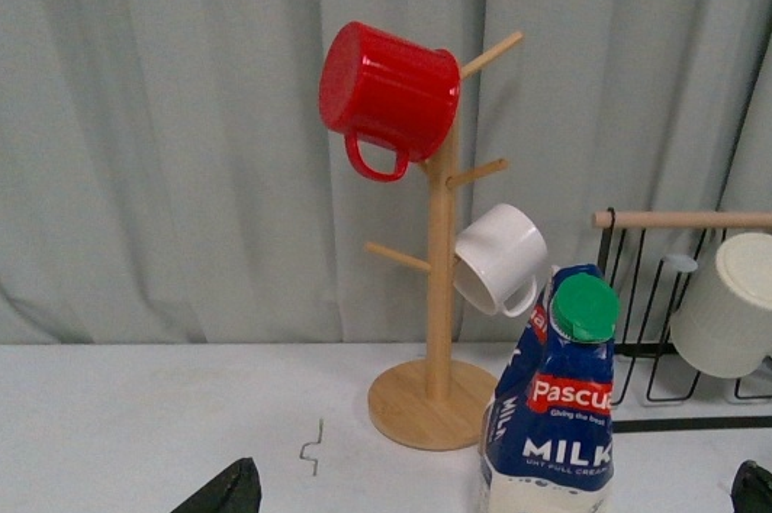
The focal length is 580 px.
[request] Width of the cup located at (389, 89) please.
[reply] ~89 mm
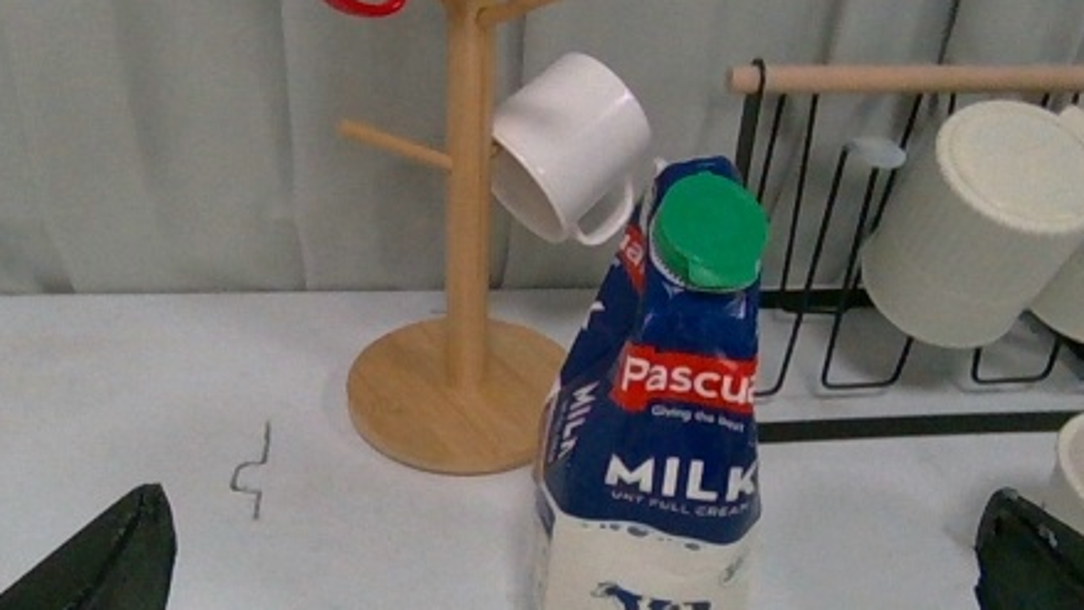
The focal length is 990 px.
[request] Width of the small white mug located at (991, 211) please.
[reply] ~74 mm
